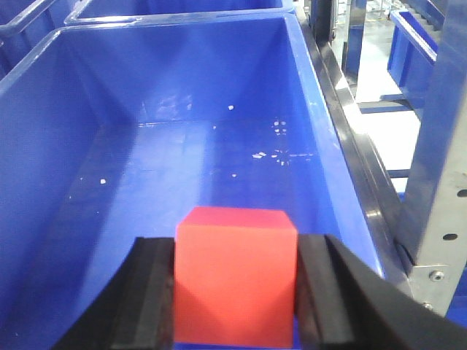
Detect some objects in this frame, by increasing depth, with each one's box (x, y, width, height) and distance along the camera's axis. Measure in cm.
1. metal frame: [396, 0, 71, 315]; 32.7 cm
2. metal frame: [296, 7, 115, 288]; 44.9 cm
3. blue plastic bin: [0, 14, 380, 336]; 59.4 cm
4. metal frame: [306, 0, 32, 42]; 83.7 cm
5. blue plastic bin: [388, 11, 50, 107]; 88.8 cm
6. metal frame: [341, 0, 26, 88]; 90.5 cm

